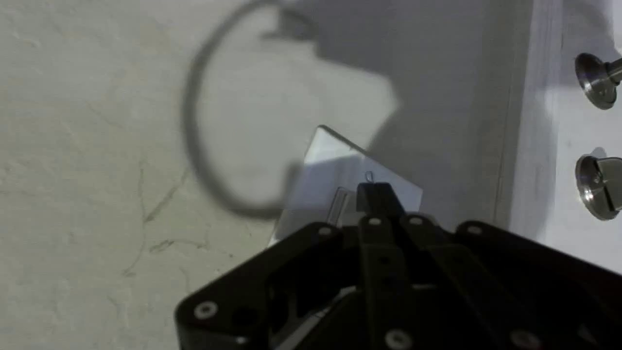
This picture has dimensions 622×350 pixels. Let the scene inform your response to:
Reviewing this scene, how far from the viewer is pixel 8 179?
0.145m

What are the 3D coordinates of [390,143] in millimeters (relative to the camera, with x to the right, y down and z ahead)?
(48, -20, 219)

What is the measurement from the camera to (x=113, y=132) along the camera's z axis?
6.39 inches

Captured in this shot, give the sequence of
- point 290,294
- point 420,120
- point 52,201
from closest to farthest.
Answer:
point 290,294 < point 52,201 < point 420,120

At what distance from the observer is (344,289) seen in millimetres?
128

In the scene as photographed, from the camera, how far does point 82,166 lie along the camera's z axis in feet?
0.510

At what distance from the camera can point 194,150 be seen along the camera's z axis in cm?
17.4

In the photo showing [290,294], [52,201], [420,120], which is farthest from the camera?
[420,120]

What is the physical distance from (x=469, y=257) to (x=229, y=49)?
15.6 cm

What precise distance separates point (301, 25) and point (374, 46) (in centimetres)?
5.0

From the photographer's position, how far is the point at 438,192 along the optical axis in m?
0.227

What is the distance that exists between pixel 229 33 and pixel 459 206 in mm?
175

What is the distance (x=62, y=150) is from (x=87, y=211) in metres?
0.028

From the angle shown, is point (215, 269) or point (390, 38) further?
point (390, 38)

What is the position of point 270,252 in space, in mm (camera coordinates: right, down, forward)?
(-13, 23, 108)

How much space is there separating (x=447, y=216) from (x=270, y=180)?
11.7 centimetres

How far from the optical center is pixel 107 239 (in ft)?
0.503

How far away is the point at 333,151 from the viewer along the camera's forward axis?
7.95 inches

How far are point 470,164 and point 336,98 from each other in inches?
4.14

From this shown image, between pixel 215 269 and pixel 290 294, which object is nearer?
pixel 290 294

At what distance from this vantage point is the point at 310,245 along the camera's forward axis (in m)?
0.112

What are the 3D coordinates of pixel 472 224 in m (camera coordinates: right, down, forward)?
(0.056, 0.017, 0.125)

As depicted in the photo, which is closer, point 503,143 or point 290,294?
point 290,294
